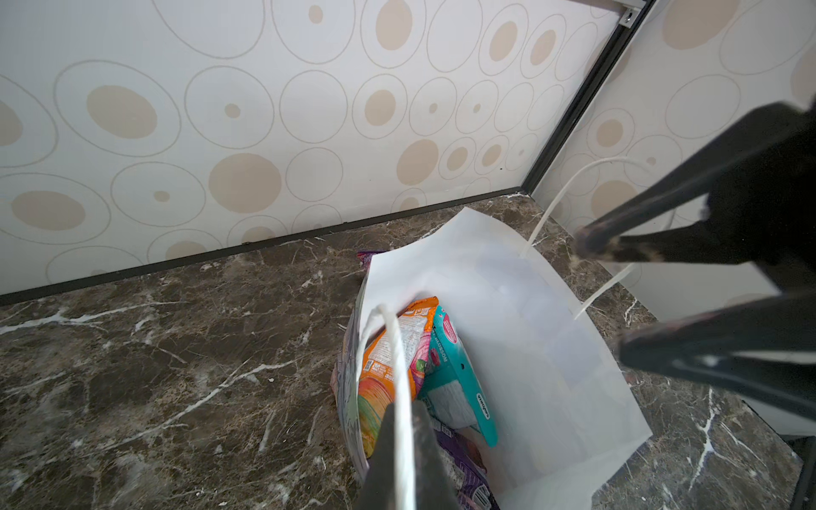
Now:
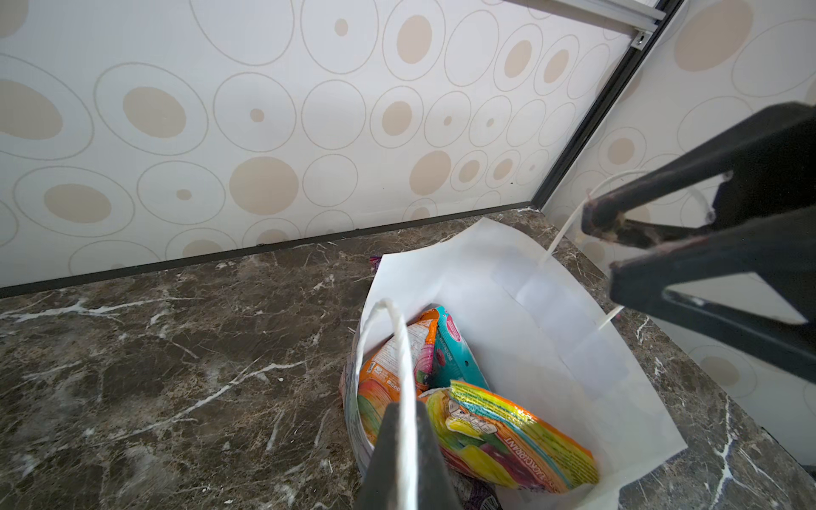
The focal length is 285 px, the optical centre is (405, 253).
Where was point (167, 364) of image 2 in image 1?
[154, 370]
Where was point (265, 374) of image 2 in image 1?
[255, 375]
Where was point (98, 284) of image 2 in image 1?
[79, 292]
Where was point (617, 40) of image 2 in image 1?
[605, 17]
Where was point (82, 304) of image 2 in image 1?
[62, 313]
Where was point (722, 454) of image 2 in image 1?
[704, 429]
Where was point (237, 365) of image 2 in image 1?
[227, 367]
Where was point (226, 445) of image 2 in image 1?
[218, 448]
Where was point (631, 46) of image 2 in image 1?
[619, 24]
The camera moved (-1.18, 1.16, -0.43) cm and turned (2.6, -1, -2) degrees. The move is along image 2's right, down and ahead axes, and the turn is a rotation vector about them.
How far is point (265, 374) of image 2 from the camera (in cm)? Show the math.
Same point in image 1: (255, 375)
Lens distortion: small, but non-square pixels can throw off triangulation
Estimated depth: about 38.0 cm
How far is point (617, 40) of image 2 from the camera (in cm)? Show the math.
Same point in image 1: (605, 17)
Lens distortion: small, but non-square pixels can throw off triangulation
Estimated depth: about 60.1 cm
